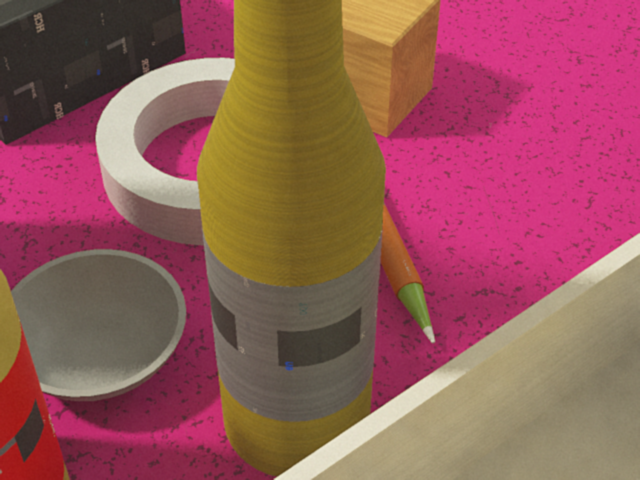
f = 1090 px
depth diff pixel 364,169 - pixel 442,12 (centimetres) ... -31.1
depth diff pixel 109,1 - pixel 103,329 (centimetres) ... 8.0
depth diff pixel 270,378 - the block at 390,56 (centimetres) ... -14.6
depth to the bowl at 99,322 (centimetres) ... 47.3
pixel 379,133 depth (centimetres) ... 56.3
